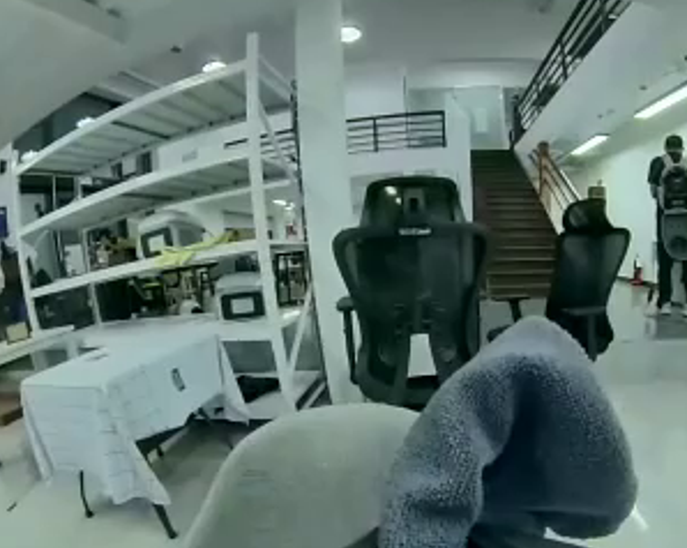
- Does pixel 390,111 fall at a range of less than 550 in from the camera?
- yes
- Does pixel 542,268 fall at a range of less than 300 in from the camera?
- yes
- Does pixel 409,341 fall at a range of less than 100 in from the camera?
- yes
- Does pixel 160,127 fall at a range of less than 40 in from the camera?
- no
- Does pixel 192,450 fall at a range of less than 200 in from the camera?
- yes
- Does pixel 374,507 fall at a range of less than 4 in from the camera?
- no
